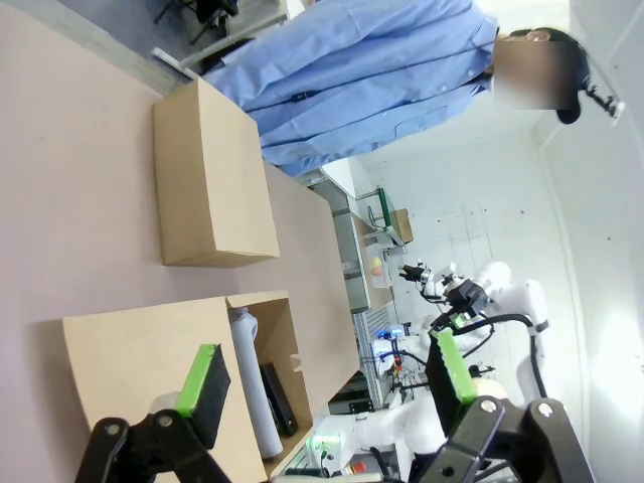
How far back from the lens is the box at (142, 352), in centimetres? 29.3
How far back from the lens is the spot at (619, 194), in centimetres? 227.0
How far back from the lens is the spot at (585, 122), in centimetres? 254.1
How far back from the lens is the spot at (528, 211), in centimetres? 340.3
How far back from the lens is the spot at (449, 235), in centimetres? 365.4
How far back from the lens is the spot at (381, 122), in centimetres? 83.6
